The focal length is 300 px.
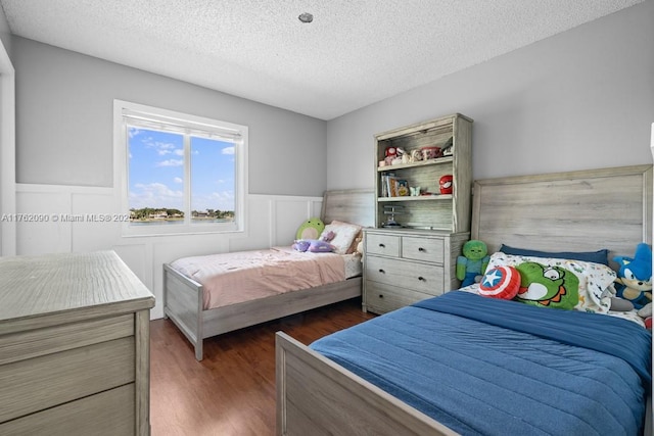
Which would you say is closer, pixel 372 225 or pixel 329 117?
pixel 372 225

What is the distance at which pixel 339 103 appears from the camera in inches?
153

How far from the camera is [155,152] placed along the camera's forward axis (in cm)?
323

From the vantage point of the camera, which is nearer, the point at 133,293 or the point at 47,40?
the point at 133,293

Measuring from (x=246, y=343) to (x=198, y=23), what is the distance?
2559 mm

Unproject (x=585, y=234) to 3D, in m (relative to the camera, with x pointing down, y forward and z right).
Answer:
(0.12, 2.18, 1.88)

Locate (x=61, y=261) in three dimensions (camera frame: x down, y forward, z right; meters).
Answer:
(0.17, 1.17, -1.04)

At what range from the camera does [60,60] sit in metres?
2.62

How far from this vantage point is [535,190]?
243cm

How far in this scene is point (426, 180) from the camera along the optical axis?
3264 mm

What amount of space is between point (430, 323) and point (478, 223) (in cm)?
157

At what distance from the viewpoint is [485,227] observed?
2695mm

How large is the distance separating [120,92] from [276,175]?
6.13ft

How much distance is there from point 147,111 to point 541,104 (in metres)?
3.64

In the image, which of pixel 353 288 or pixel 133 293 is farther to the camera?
pixel 353 288

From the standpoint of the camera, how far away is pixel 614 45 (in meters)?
2.14

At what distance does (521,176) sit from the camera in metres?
2.54

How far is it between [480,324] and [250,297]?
176cm

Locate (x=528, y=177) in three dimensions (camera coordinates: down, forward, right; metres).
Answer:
(-0.34, 2.48, 1.68)

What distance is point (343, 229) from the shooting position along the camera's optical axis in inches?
149

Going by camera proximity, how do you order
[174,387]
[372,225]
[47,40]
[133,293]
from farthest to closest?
1. [372,225]
2. [47,40]
3. [174,387]
4. [133,293]

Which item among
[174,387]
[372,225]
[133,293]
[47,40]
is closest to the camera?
[133,293]

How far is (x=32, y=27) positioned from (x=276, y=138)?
2.39 m
